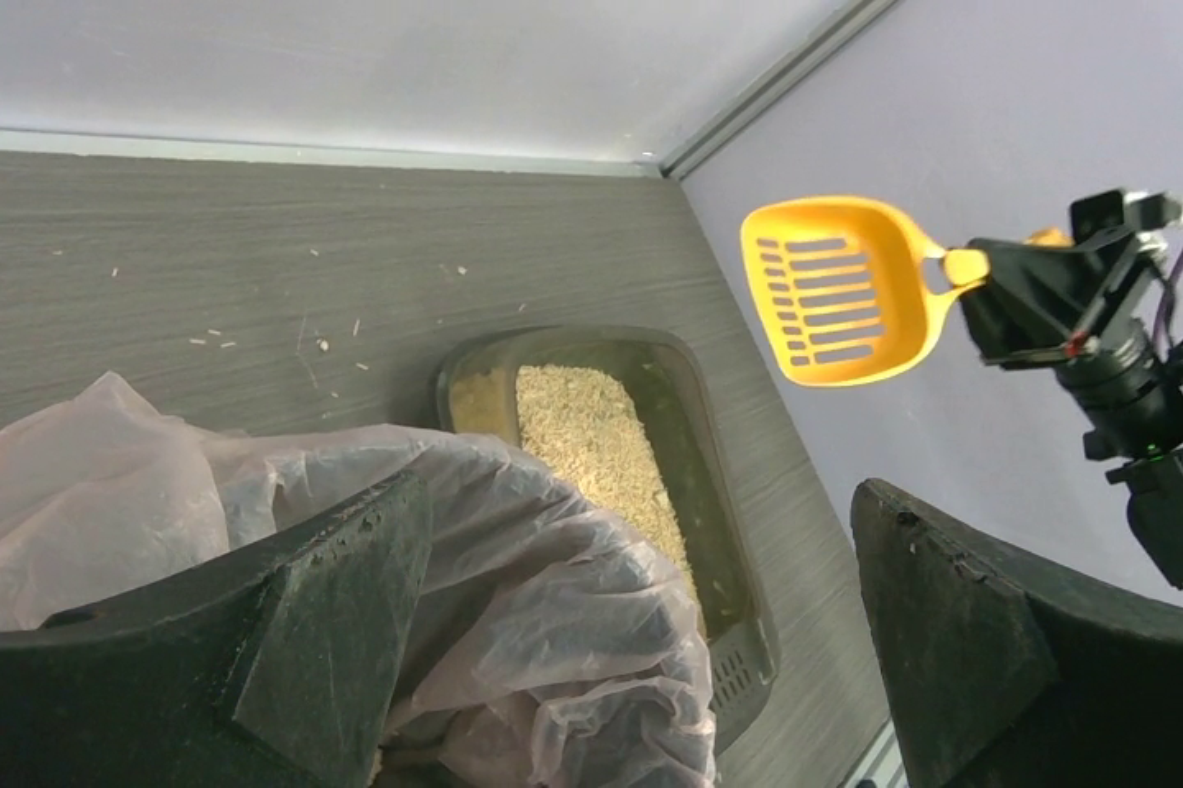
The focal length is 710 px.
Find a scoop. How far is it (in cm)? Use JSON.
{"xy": [837, 250], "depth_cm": 40.0}
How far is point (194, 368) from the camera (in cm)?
45.5
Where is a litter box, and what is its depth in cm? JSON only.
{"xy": [643, 357], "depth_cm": 65.7}
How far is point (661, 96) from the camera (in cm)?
78.5
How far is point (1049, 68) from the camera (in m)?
0.685
